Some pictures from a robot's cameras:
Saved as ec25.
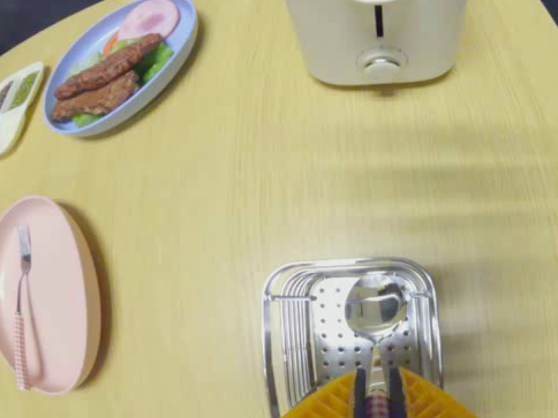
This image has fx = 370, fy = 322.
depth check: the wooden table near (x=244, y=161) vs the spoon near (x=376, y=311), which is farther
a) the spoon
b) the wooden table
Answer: b)
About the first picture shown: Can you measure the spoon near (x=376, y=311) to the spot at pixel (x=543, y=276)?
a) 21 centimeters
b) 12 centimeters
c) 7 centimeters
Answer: b)
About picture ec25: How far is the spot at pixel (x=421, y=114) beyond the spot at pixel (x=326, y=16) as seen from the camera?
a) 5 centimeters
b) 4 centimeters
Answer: a)
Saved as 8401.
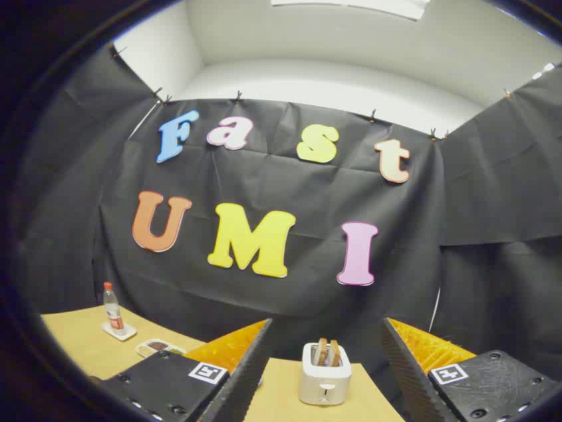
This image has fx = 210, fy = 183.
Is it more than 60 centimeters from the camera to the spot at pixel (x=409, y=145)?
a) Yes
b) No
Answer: a)
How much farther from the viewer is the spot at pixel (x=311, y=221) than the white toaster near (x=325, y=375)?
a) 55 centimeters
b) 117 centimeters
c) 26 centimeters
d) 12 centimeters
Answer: a)
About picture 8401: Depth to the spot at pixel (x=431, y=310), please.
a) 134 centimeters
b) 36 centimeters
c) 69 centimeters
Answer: c)
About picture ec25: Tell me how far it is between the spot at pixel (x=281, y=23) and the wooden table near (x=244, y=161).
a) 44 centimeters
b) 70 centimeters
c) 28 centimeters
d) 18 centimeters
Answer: d)
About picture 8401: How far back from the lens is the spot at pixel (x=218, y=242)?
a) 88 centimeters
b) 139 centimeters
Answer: a)
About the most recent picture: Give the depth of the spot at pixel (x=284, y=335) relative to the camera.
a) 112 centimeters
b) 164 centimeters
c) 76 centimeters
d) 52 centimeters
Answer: c)
